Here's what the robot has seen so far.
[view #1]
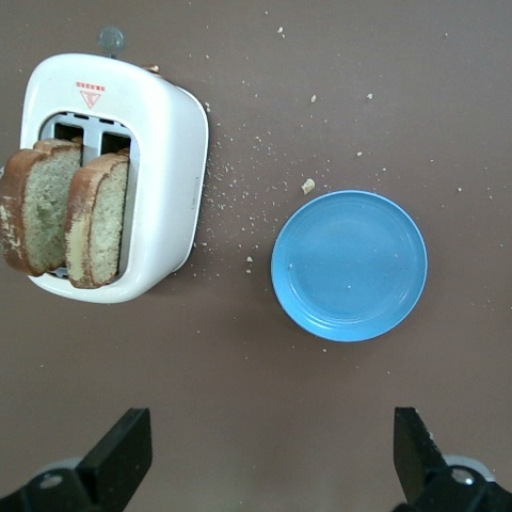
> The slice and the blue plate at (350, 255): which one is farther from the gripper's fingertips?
the blue plate
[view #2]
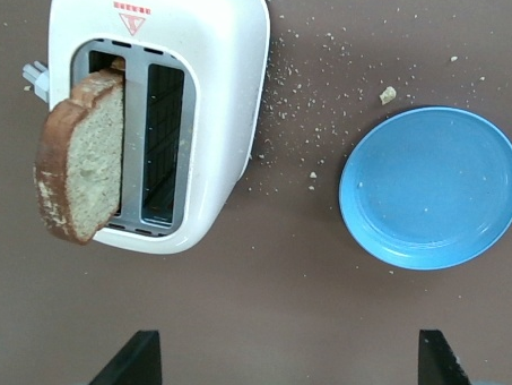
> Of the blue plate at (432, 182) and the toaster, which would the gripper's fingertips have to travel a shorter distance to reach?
the toaster
